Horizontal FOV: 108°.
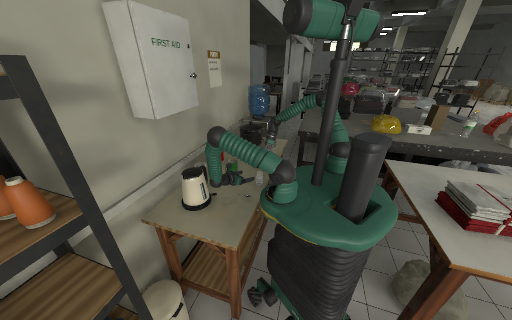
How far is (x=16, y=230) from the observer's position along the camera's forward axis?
0.42 meters

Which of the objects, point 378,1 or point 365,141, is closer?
point 365,141

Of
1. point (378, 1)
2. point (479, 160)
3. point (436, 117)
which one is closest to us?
point (479, 160)

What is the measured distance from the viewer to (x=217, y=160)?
883 mm

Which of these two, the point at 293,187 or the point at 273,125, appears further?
the point at 273,125

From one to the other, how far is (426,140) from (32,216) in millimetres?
3054

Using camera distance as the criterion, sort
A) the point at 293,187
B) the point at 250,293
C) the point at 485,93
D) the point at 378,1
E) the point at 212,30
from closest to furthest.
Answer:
the point at 293,187
the point at 250,293
the point at 212,30
the point at 378,1
the point at 485,93

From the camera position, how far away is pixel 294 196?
73.9 cm

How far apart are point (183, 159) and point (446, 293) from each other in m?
1.60

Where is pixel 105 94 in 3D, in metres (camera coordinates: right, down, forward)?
(-0.654, -0.285, 0.812)

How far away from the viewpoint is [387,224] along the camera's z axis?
26.02 inches

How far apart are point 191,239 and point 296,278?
1056 mm

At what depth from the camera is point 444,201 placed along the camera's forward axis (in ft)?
3.37

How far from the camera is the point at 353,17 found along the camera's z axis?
587 millimetres

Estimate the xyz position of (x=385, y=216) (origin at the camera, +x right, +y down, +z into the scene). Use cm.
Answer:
(47.7, 20.8, 68.8)

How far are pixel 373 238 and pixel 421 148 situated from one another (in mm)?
2118

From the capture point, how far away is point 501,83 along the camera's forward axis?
9.55 metres

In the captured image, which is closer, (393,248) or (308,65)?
(393,248)

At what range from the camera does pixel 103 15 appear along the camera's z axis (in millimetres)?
760

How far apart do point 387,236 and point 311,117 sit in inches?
74.88

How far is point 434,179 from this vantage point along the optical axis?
1298mm

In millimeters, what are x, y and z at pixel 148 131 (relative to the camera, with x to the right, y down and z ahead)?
(-606, -161, 1053)

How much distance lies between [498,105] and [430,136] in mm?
11318
